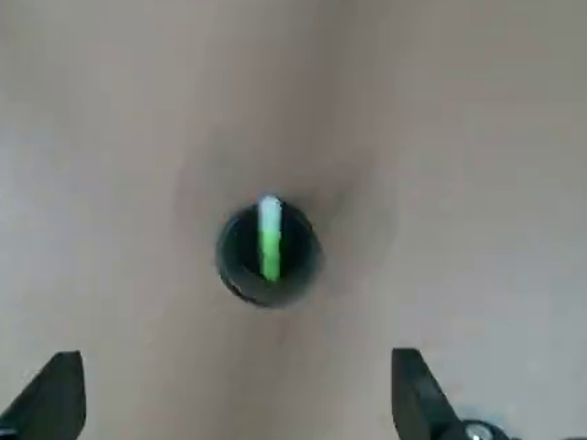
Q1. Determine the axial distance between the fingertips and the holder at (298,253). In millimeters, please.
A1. 331 millimeters

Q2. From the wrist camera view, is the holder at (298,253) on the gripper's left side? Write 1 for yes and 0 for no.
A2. 0

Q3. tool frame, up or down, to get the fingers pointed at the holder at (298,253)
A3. down

